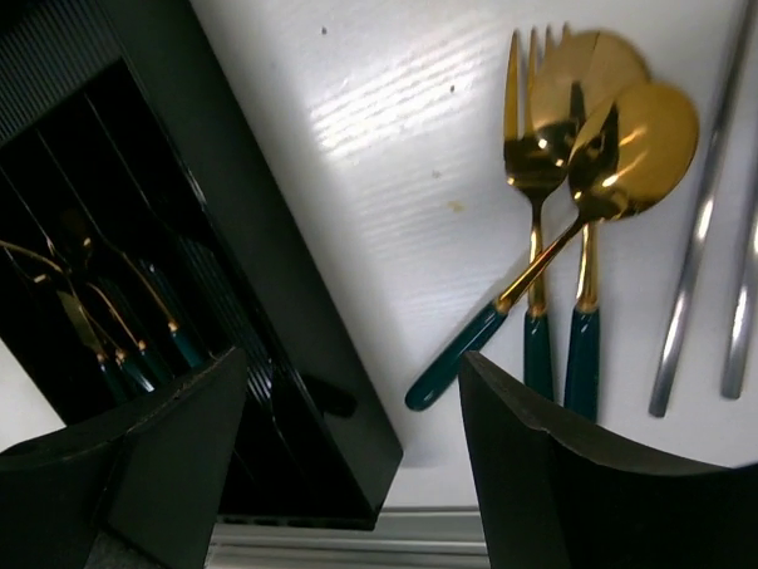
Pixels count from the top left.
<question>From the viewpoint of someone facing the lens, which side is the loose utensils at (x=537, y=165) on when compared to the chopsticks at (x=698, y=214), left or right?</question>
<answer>right</answer>
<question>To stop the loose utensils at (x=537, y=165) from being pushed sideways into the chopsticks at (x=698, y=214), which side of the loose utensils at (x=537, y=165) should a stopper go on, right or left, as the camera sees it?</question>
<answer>right</answer>
